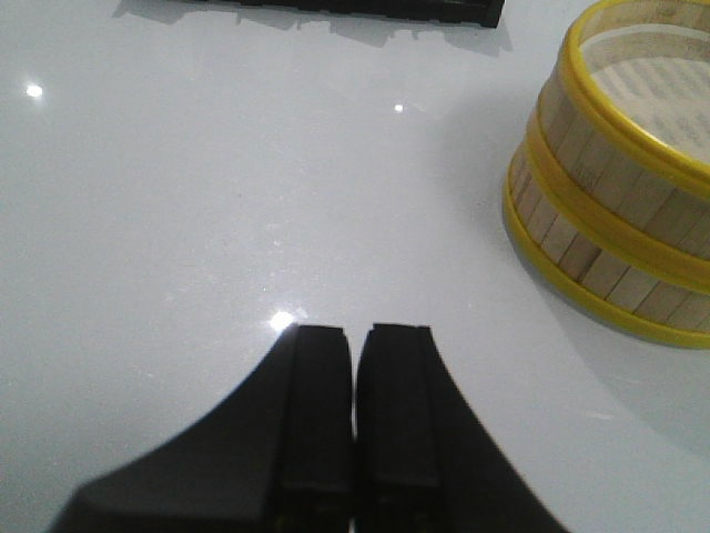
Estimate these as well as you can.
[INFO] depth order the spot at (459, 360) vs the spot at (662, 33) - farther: The spot at (662, 33).
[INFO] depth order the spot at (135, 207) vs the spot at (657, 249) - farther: The spot at (135, 207).
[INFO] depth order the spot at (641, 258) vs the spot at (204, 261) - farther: The spot at (204, 261).
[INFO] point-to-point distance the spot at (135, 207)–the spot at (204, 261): 7.2 centimeters.
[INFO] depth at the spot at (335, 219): 39.6 centimeters.
